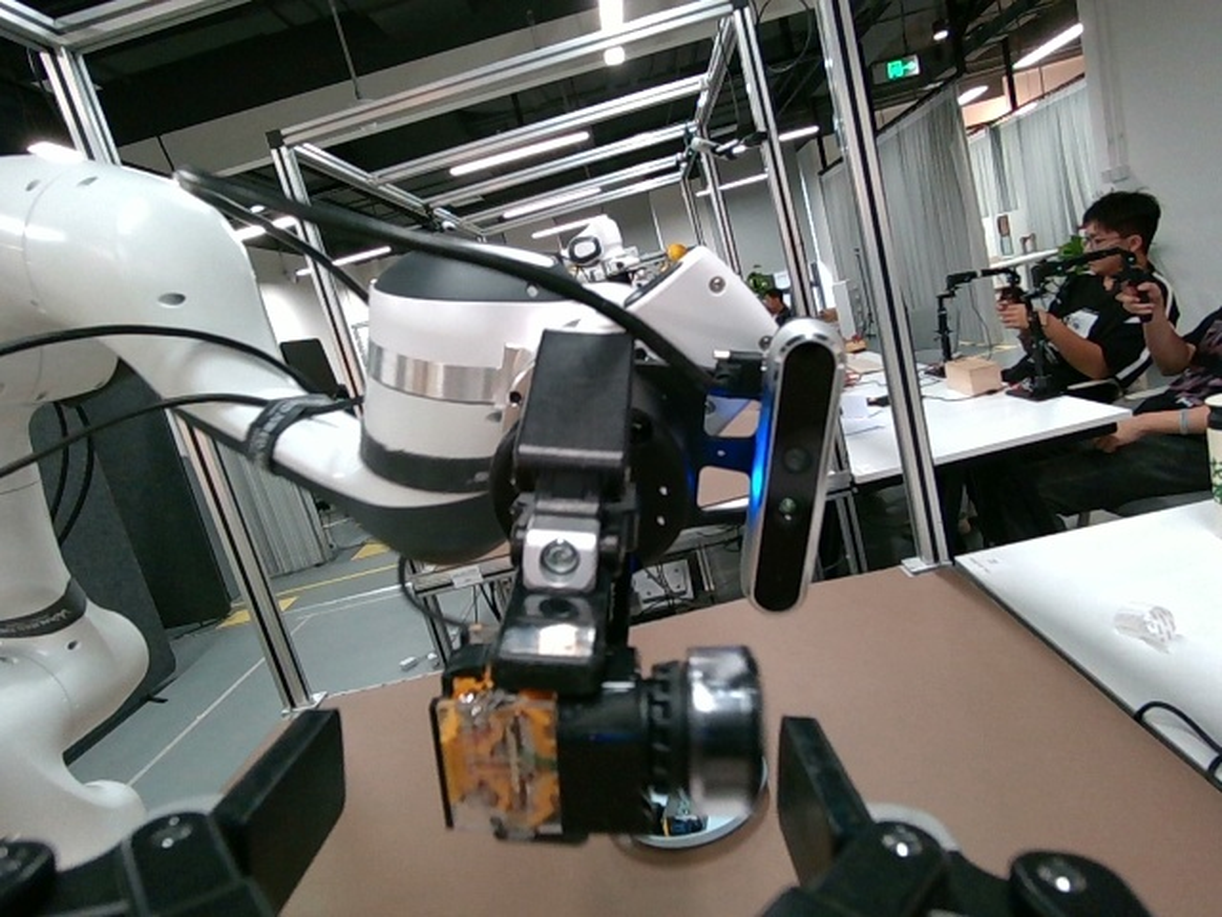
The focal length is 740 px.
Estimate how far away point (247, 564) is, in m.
1.257
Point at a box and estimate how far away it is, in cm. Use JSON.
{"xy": [974, 373], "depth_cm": 248.3}
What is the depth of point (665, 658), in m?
1.160
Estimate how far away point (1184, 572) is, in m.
1.010
